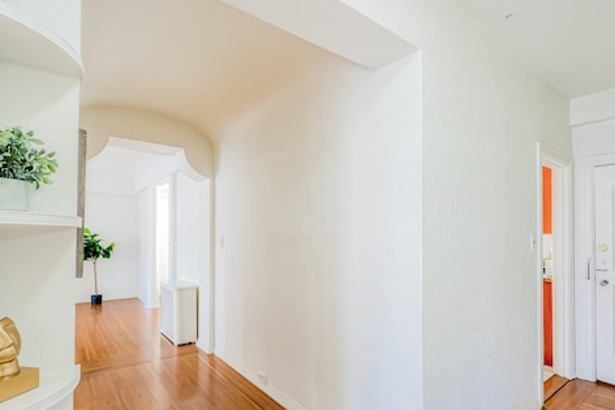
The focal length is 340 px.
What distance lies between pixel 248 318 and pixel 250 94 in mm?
2014

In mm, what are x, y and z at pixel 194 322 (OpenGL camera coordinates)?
(-1409, -1503, -4366)

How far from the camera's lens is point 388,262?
184 centimetres

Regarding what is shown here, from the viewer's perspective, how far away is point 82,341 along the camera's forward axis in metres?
4.50

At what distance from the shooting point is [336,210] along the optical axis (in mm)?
2235

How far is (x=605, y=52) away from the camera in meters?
2.31

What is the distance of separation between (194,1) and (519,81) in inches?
85.7

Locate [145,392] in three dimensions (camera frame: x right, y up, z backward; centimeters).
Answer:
(-139, -163, -297)

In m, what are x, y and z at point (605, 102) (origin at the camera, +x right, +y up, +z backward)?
(2.60, 0.89, -2.86)

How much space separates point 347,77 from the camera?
2210 mm

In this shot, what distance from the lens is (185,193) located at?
4975 mm

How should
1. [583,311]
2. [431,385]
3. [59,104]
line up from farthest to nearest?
[583,311]
[431,385]
[59,104]

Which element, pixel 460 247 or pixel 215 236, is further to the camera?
pixel 215 236

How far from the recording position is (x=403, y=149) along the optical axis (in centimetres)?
179

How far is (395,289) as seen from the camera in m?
1.78

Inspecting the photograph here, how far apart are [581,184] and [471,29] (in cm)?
207

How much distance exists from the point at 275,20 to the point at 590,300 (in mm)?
3503

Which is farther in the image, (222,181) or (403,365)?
(222,181)

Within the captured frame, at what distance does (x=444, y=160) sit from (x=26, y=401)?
1.87 metres

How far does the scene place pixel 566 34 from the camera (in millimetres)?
2122

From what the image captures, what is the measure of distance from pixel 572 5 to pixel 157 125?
3.54m

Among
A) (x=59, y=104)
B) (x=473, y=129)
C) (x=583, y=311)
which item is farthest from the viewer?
(x=583, y=311)

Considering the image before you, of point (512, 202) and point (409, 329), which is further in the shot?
point (512, 202)
